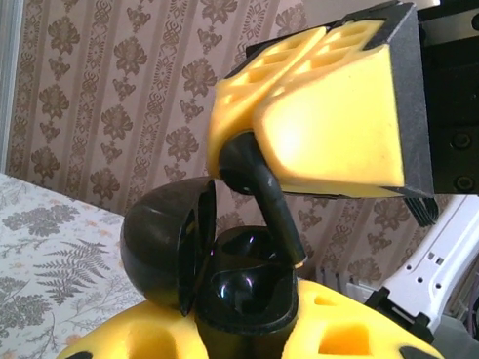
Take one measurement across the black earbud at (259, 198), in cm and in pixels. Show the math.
Real size ≈ 3.2 cm
Opposite edges: (229, 142), (296, 267)
Size in pixels = √((296 − 229)² + (267 − 142)²) = 142 px
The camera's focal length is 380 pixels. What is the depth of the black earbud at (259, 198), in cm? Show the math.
Distance = focal length × real size / size in pixels = 380 × 3.2 / 142 = 8.6 cm
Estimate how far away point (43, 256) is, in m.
0.561
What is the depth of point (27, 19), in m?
0.742
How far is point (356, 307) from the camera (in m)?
0.075
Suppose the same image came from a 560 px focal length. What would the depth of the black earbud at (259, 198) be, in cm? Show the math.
Distance = focal length × real size / size in pixels = 560 × 3.2 / 142 = 12.6 cm
